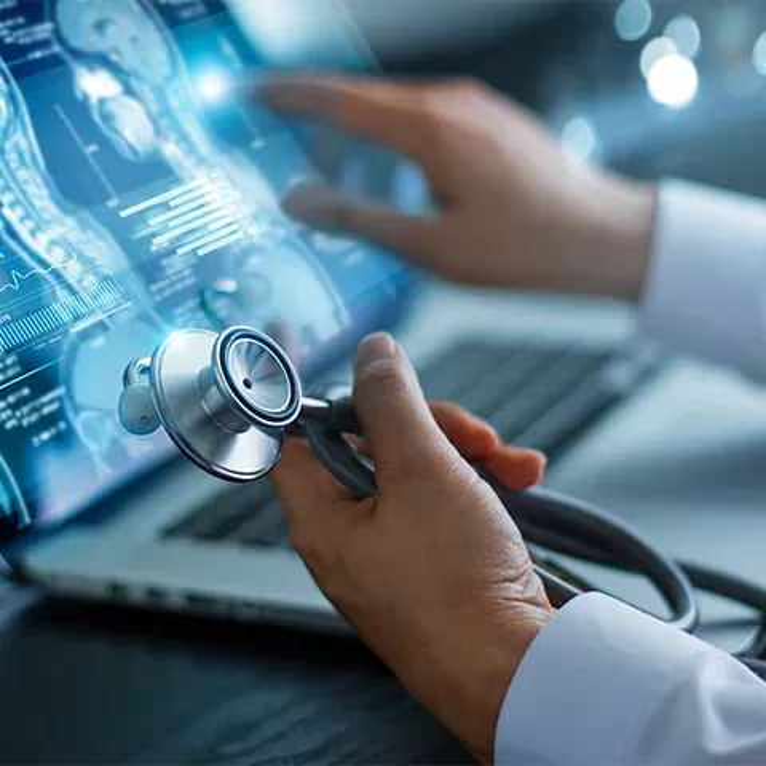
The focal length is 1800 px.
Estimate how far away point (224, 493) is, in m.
0.609
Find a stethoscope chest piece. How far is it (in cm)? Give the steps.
Pixel: (225, 399)
Edge pixels: (174, 334), (275, 463)
Size in the image = √((275 - 174)² + (463 - 334)²) = 164 px
Actual size ≈ 4.3 cm
Distance from the camera = focal length · actual size / size in the image = 1800 · 4.3 / 164 = 47.2 cm
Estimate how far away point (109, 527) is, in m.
0.588
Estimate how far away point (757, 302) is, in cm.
67.4
